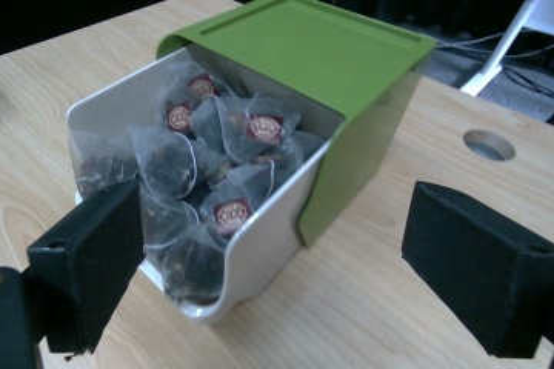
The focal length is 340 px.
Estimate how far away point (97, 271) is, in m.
0.072
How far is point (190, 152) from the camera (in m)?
0.199
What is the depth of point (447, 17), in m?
1.830
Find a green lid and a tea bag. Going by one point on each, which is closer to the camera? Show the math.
Green lid: pixel (339, 56), depth: about 21.9 cm
Tea bag: pixel (193, 262), depth: about 17.4 cm
Depths: 17.4 < 21.9
Closer: tea bag
